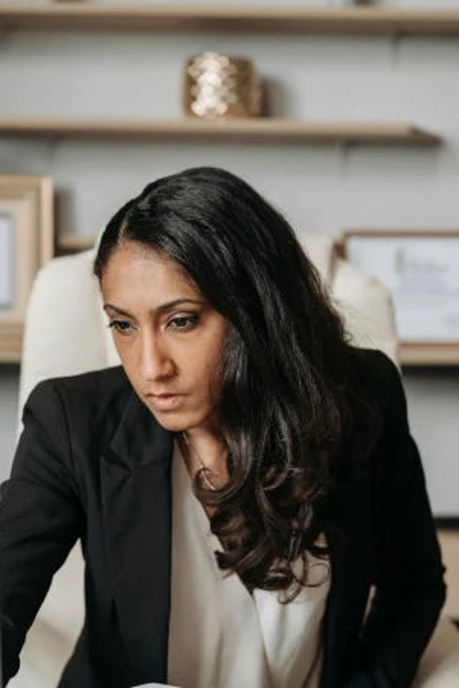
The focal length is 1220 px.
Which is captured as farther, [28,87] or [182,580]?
[28,87]

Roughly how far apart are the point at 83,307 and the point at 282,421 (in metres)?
0.47

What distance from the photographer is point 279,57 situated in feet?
9.11

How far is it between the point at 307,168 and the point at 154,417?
56.3 inches

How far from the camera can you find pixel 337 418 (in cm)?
148

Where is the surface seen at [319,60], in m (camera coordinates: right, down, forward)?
(0.20, -0.64, 2.79)

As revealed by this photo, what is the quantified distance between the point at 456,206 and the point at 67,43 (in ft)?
3.13

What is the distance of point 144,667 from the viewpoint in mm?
1410

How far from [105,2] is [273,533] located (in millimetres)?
1697

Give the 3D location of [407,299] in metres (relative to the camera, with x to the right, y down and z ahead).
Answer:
(0.40, -0.10, 2.73)

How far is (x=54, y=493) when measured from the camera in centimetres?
144

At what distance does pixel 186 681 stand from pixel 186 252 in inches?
20.8

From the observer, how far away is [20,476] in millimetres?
1458

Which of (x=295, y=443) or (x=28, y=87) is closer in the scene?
(x=295, y=443)

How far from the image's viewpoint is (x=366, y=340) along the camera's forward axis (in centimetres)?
181

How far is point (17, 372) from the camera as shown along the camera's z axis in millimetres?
2697

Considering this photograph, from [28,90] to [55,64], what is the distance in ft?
0.28

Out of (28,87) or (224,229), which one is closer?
(224,229)

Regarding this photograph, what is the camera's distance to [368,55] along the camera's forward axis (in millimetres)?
2789

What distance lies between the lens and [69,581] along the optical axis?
173 centimetres

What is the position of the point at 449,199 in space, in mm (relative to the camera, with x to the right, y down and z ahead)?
(501, -330, 2800)
